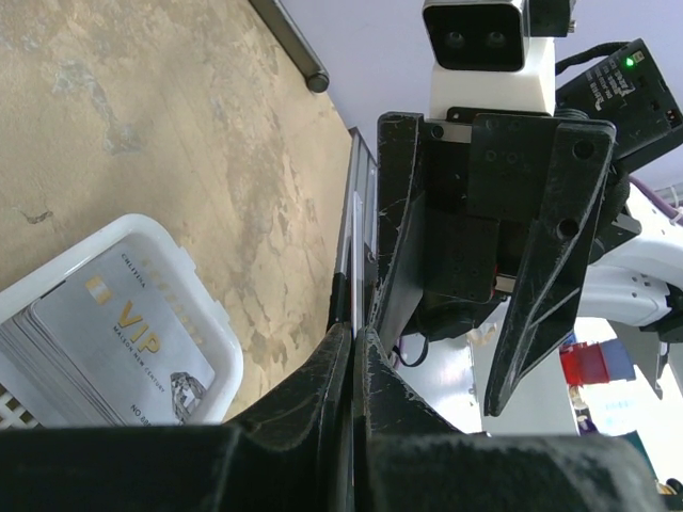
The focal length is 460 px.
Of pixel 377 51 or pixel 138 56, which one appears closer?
pixel 138 56

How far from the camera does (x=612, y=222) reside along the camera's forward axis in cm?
31.3

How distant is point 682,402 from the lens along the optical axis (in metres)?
2.29

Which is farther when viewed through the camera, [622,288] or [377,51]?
[377,51]

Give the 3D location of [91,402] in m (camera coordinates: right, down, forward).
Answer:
(-0.102, 0.060, 0.194)

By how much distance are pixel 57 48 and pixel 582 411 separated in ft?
9.44

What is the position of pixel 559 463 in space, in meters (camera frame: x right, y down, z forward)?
(0.015, 0.014, 0.030)

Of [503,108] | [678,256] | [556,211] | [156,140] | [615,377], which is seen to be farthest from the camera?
[615,377]

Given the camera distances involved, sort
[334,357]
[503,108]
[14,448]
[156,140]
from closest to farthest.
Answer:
1. [14,448]
2. [334,357]
3. [503,108]
4. [156,140]

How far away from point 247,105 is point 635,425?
2.75 meters

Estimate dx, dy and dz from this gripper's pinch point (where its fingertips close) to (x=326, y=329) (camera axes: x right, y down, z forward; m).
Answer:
(-0.018, 0.046, 0.302)

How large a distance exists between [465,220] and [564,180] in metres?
0.06

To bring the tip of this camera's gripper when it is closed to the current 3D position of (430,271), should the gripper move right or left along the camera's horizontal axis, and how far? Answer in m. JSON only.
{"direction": "right", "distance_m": 0.045}

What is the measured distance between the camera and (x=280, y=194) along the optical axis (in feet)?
1.43

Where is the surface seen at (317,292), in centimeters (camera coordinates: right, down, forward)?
(-2.3, 3.6, 45.4)

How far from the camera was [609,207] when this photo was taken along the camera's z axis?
0.981ft

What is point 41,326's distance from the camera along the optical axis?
0.18m

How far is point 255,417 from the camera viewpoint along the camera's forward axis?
0.08 metres

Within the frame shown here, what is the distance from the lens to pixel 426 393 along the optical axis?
2.118 feet

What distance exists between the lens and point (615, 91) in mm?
245

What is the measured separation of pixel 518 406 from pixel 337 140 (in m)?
2.31

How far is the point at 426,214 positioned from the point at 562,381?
2609 mm

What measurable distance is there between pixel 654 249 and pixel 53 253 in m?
0.40

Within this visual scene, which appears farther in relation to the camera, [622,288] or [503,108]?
[622,288]

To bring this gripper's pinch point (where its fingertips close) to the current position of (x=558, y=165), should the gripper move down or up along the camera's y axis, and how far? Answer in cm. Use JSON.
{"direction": "up", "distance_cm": 6.3}

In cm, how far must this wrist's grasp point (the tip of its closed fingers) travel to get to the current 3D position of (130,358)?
11.3

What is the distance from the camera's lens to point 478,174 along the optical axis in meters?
0.21
